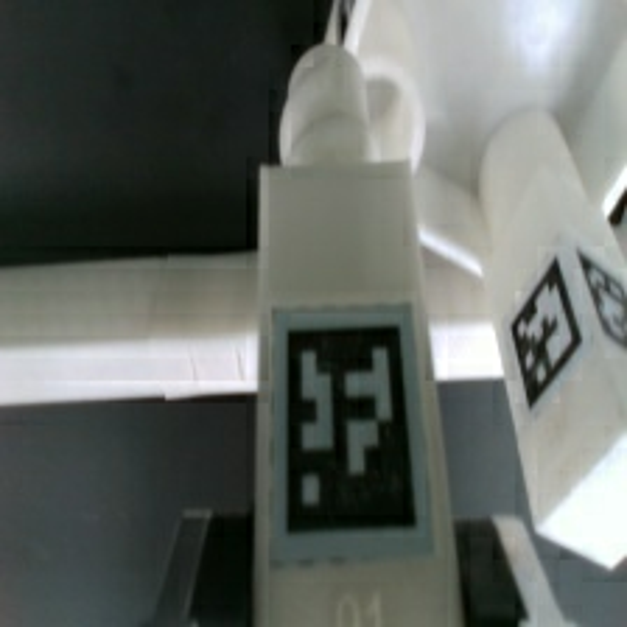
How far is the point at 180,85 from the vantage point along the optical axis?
0.555ft

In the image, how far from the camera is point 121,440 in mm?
261

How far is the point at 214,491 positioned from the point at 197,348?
0.12m

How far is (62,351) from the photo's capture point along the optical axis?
0.18 metres

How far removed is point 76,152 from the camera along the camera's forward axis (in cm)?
18.1

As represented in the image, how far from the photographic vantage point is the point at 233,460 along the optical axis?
0.27 m

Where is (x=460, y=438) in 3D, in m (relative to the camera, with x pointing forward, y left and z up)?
(0.261, -0.084, -0.043)

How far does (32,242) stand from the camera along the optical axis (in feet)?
0.66

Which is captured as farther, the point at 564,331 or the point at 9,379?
the point at 9,379

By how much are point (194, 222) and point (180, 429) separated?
0.09 metres

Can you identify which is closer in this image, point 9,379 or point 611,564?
point 611,564

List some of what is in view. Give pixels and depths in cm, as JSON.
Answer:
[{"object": "tagged block", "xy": [561, 309], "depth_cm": 13.0}]

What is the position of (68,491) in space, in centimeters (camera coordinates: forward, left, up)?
(28.3, 15.9, -6.6)

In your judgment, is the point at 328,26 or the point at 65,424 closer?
the point at 328,26

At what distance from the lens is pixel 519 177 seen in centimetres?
15.7

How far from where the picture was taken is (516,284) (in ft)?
0.49

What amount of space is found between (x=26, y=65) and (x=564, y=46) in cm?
19.8

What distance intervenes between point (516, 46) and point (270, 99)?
91mm
